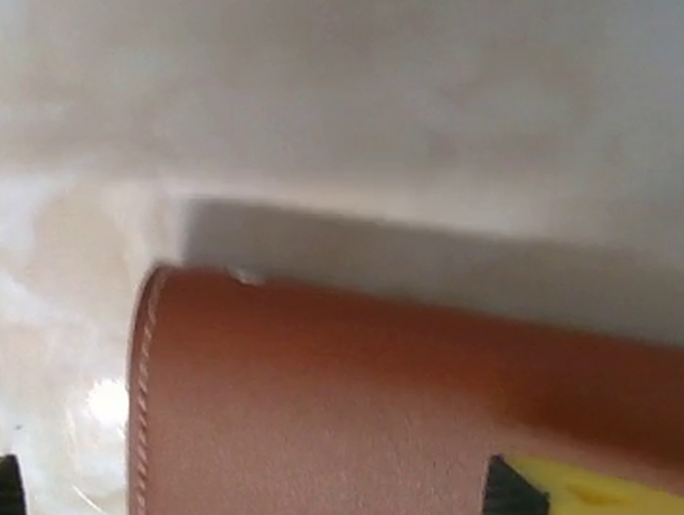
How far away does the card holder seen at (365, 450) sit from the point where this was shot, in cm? 11.7 centimeters.
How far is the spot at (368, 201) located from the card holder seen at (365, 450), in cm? 3.8 centimeters.
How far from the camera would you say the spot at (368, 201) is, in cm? 12.2 centimeters.
